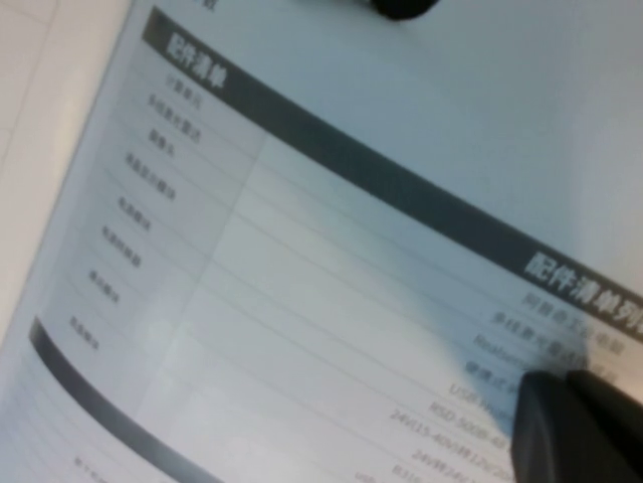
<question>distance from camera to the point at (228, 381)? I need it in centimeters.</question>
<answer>Maybe 14.2 cm.</answer>
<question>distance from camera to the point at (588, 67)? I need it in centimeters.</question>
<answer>Maybe 10.5 cm.</answer>
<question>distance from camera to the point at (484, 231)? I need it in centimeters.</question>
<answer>Maybe 11.6 cm.</answer>
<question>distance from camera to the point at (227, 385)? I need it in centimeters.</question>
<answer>Maybe 14.2 cm.</answer>
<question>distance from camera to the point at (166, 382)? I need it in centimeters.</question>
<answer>Maybe 14.8 cm.</answer>
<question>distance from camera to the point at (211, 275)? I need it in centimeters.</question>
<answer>Maybe 13.7 cm.</answer>
